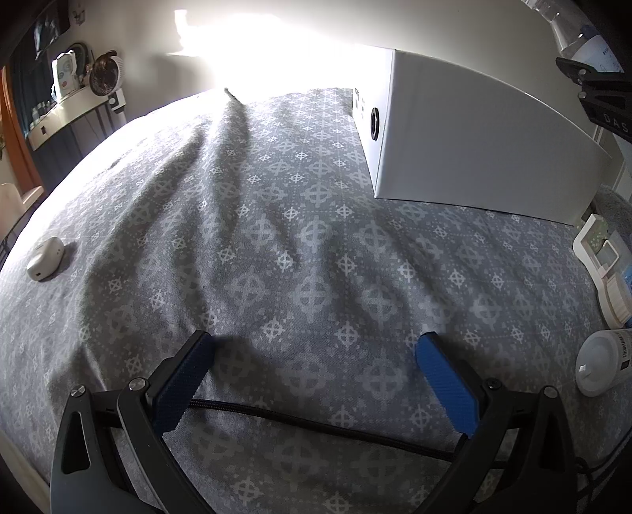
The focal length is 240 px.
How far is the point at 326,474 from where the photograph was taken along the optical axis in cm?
7.6

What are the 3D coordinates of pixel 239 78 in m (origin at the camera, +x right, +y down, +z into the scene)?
(-0.334, -0.883, 0.885)

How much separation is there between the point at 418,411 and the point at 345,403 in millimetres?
36

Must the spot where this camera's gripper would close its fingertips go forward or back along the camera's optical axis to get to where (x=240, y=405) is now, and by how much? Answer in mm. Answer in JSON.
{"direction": "back", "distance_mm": 34}

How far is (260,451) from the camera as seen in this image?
8.3 cm

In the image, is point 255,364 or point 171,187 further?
point 171,187

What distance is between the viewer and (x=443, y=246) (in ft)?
0.500

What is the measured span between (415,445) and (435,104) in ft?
0.631

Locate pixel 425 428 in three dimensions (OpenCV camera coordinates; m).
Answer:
(0.054, 0.076, 0.088)

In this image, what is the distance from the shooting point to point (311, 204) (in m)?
0.173

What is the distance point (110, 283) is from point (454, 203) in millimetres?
274

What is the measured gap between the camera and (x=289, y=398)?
0.101 metres

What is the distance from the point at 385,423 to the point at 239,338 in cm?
8.2

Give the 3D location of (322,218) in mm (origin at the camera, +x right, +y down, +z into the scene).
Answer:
(8, -32, 164)

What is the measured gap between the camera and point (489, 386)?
6.3 centimetres

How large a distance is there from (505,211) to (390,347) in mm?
180

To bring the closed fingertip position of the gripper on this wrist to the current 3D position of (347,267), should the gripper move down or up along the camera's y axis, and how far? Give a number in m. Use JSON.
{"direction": "up", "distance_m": 0.033}

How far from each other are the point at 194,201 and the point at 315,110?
0.704 ft

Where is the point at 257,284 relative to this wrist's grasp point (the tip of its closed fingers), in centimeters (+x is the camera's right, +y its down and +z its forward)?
(-2.9, -2.4, 0.4)

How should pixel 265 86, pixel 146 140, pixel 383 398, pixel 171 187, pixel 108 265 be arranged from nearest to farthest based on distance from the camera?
pixel 383 398
pixel 108 265
pixel 171 187
pixel 146 140
pixel 265 86

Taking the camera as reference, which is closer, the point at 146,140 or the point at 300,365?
the point at 300,365

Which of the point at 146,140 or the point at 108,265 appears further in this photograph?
the point at 146,140

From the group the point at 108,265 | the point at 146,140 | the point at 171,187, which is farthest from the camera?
the point at 146,140

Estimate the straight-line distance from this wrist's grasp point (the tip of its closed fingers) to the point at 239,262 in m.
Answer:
0.058

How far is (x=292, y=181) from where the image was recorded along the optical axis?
0.620 feet

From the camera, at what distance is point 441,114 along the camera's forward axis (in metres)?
0.125

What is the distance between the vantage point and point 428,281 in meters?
0.135
